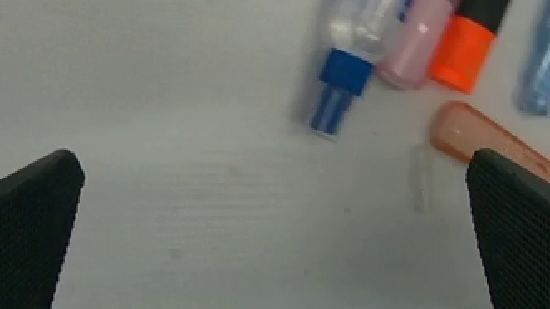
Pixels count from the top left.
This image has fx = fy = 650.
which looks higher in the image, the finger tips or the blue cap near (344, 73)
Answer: the blue cap near (344, 73)
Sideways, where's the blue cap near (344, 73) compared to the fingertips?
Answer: right by 2.9 cm
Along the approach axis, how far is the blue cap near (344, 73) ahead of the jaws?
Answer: 12.0 cm
